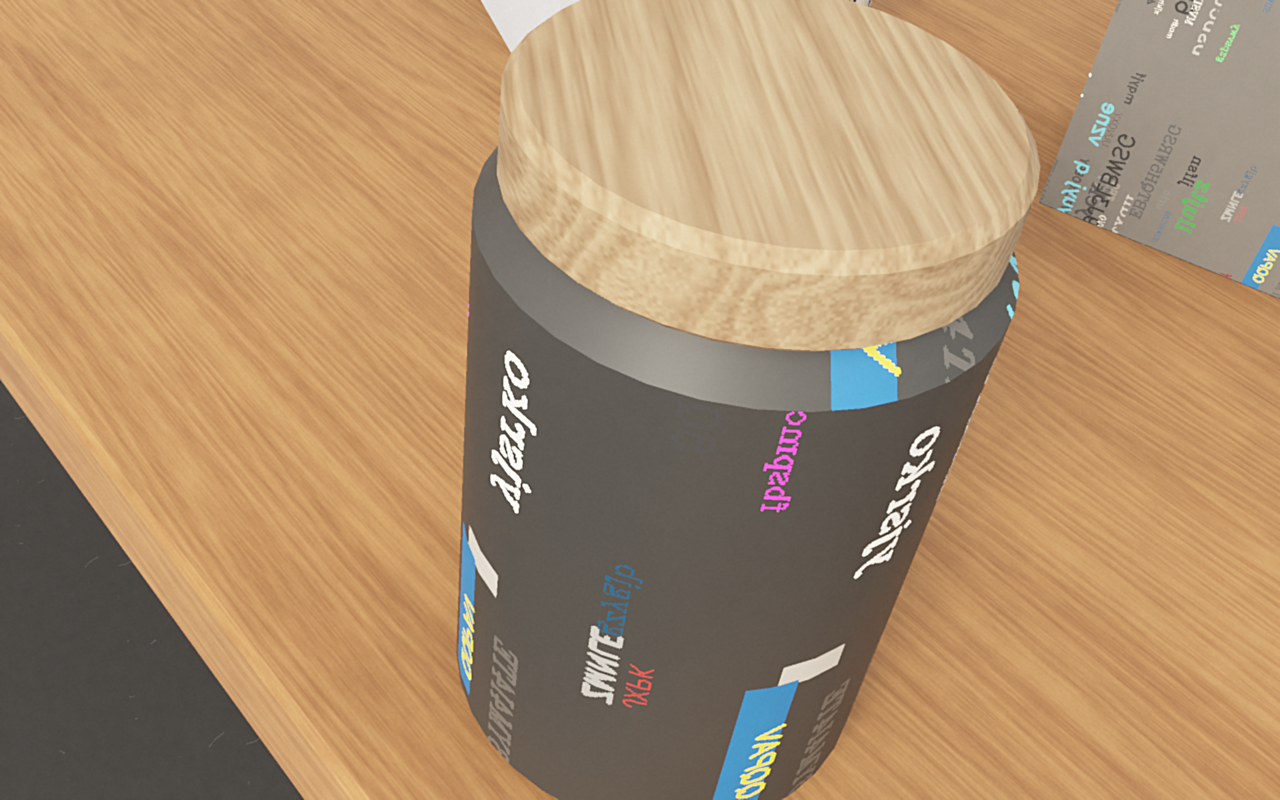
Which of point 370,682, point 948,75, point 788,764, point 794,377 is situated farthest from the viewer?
point 370,682

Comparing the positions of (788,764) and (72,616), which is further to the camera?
(72,616)

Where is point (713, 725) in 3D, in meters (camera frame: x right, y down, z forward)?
(0.011, 0.050, 0.198)

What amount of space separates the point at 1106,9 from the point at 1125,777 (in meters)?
0.352

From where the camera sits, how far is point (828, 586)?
0.590 feet

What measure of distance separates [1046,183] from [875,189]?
0.255 meters

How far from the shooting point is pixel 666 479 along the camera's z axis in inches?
6.37

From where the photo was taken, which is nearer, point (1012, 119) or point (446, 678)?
point (1012, 119)

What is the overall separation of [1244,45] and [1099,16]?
0.558ft

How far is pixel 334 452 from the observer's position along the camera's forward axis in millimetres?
282

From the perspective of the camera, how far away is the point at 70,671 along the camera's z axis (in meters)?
1.016

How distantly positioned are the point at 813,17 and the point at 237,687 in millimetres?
171

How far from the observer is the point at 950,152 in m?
0.161

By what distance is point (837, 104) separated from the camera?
0.166m

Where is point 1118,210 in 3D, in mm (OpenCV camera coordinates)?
(141, -56, 378)

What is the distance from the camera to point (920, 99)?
0.557 feet

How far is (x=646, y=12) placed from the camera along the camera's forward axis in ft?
0.586

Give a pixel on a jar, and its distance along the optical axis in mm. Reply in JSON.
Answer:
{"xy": [717, 378], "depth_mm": 152}
